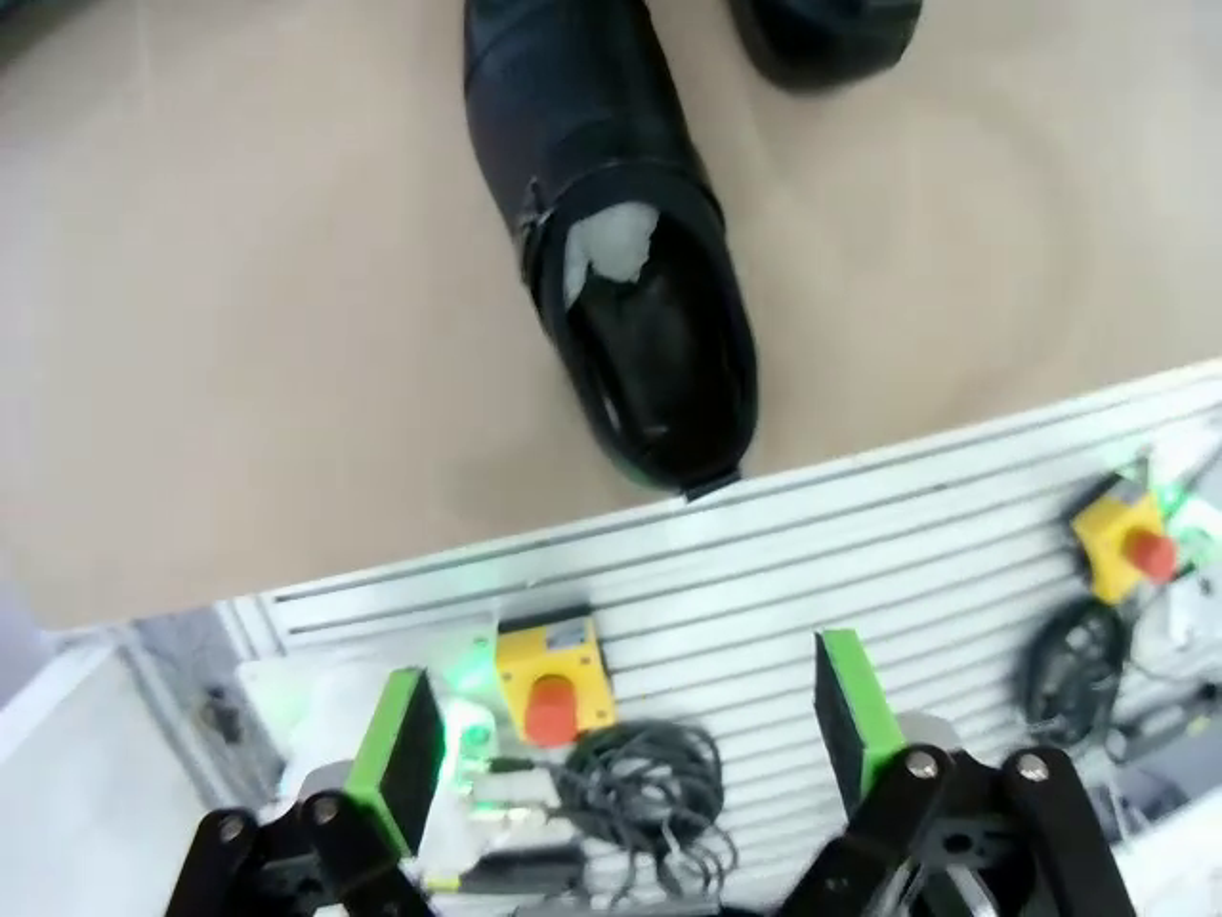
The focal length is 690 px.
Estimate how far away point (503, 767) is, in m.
0.51
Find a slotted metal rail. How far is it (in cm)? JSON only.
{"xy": [915, 556], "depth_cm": 51.8}
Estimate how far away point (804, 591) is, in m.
0.52
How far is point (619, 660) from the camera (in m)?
0.53
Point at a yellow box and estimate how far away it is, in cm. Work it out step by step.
Position in the image: (548, 669)
Endpoints: (503, 691), (605, 667)
Apparent span = sqrt((605 - 503)**2 + (691 - 667)**2) = 105 px
Real span ~ 7.6 cm
Depth = focal length * real span / apparent span = 690 * 7.6 / 105 = 49.9 cm
